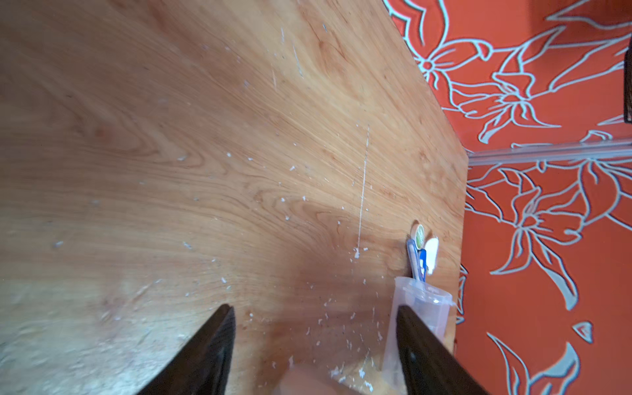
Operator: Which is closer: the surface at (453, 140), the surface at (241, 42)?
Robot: The surface at (241, 42)
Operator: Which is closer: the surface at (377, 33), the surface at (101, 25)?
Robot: The surface at (101, 25)
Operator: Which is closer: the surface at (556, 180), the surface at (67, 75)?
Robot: The surface at (67, 75)
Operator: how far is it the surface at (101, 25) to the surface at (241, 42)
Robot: 8.9 centimeters
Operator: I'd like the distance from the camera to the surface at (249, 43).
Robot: 19.3 centimeters
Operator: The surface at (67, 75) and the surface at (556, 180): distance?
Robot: 98.0 centimeters
